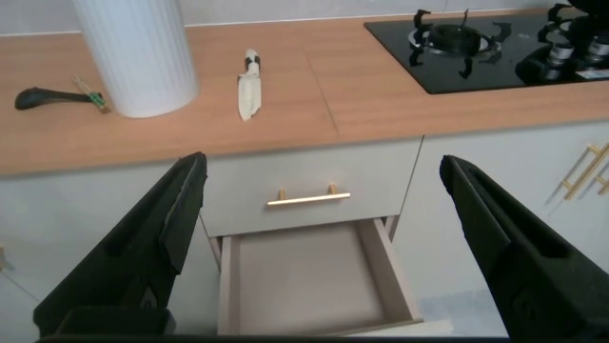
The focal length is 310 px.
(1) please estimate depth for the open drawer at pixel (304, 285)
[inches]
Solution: 23.8 inches.
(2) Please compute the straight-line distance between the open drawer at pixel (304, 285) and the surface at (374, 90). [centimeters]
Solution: 38.1 centimeters.
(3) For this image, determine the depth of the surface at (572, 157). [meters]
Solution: 0.508 meters.
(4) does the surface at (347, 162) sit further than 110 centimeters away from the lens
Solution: No.
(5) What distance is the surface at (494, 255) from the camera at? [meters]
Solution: 0.087 meters.
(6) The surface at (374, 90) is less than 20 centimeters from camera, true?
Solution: No.
